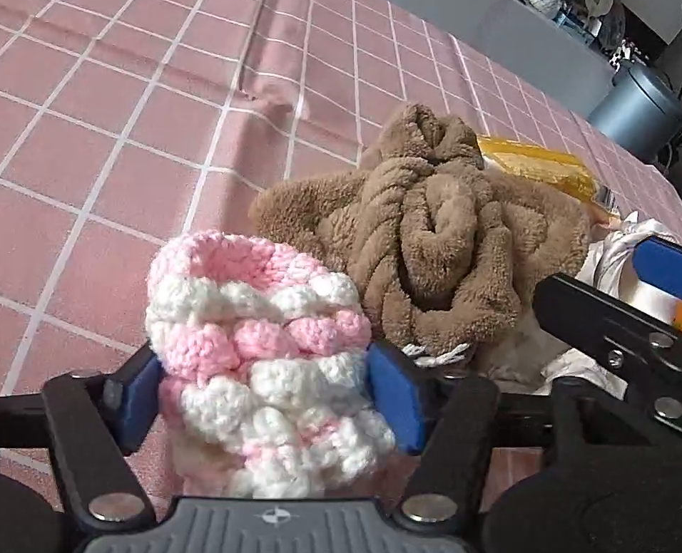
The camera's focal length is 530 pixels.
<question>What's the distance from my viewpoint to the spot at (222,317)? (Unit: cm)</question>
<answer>12.9 cm</answer>
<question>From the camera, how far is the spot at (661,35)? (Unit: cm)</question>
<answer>156.1 cm</answer>
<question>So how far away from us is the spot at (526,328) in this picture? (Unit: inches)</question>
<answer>7.5 in</answer>
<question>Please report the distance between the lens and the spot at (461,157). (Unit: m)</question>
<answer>0.224 m</answer>
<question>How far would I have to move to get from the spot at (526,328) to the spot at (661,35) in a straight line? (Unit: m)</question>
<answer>1.989 m</answer>
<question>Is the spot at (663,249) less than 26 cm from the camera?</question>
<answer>yes</answer>
